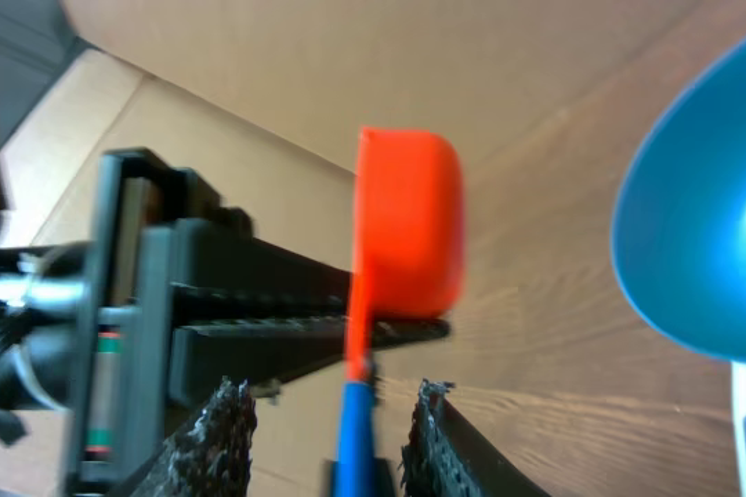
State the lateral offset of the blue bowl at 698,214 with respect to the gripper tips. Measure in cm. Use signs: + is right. 20.9
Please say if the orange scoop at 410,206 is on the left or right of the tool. right
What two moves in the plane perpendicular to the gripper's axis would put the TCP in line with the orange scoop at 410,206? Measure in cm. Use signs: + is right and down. [1.9, -3.2]
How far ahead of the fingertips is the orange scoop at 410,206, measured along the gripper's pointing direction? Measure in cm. 3.8
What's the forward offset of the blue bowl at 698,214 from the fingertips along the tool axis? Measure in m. 0.173
